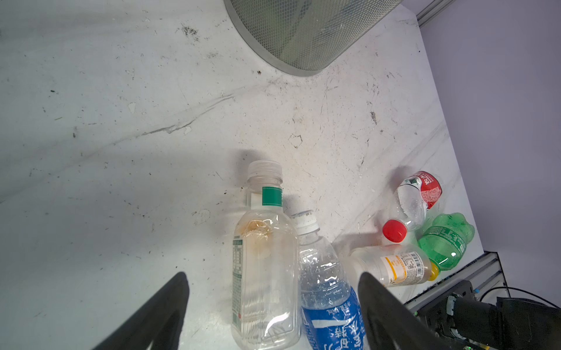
Q1. The spot at 294,241 vs the spot at 355,219, which is nearer the lens?
A1. The spot at 294,241.

Q2. nearer the camera? the spot at 73,334 or the spot at 320,174
A2. The spot at 73,334.

Q3. Depth difference? the spot at 218,243 vs. the spot at 279,307.
A3. 1.7 inches.

